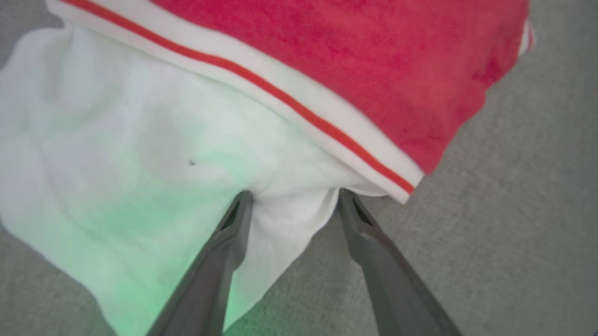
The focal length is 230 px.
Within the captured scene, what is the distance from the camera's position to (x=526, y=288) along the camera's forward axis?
0.103m

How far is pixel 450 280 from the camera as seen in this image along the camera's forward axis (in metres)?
0.098

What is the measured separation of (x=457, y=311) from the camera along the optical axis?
0.099 metres

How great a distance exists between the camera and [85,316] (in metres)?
0.098

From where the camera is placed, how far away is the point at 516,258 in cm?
10.1
